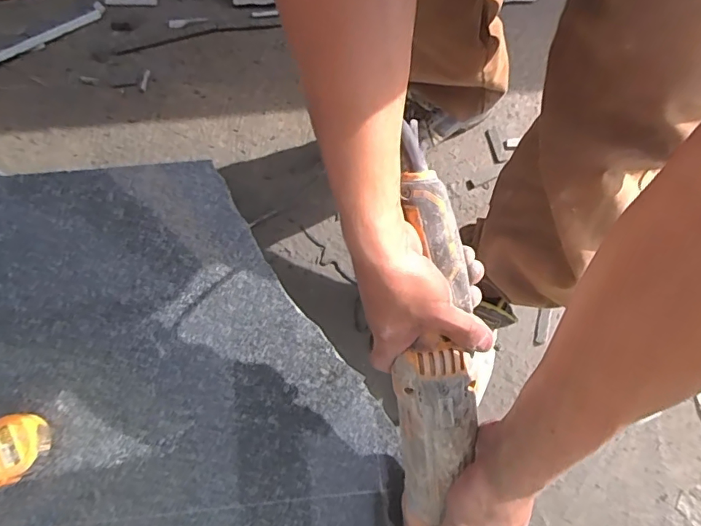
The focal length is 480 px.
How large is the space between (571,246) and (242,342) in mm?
360

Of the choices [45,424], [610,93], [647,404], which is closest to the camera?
[647,404]

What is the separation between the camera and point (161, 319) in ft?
1.689

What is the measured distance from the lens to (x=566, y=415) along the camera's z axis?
28.7 centimetres

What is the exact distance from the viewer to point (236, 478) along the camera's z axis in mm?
471

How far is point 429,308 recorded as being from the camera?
1.084 ft

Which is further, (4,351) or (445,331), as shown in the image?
(4,351)

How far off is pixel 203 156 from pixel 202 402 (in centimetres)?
51.1

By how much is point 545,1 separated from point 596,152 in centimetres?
70.7

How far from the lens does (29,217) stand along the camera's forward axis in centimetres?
54.3

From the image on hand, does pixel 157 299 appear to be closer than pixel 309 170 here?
Yes

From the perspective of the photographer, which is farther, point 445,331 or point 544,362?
point 445,331

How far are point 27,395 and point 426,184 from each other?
453 mm

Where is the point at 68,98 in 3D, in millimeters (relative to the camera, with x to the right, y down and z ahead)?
(-520, -303, 873)

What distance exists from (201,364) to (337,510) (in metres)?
0.199

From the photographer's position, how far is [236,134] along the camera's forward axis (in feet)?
2.848

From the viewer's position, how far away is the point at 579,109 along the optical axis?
43.6 centimetres

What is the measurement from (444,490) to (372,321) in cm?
14.8

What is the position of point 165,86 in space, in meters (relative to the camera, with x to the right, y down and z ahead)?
(-0.345, -0.329, 0.888)

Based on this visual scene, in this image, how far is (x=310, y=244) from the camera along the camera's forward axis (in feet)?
2.678

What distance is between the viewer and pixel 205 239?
54.4 cm

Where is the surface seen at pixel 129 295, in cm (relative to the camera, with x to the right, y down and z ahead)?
(-24.1, 3.6, 52.0)

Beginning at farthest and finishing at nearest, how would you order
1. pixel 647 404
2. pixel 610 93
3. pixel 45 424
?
1. pixel 45 424
2. pixel 610 93
3. pixel 647 404
